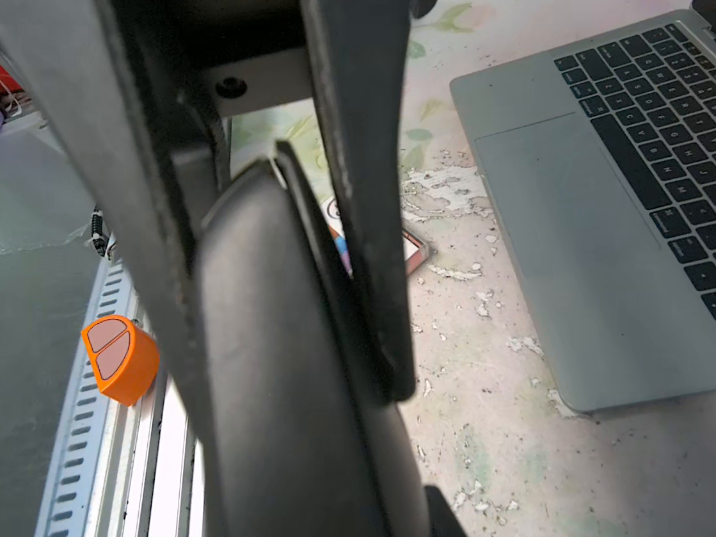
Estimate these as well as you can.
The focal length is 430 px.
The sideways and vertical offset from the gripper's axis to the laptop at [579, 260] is 6.4in to the right and 1.7in down.
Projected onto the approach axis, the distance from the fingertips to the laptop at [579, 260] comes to 7.8in.
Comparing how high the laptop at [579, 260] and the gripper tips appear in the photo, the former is higher.
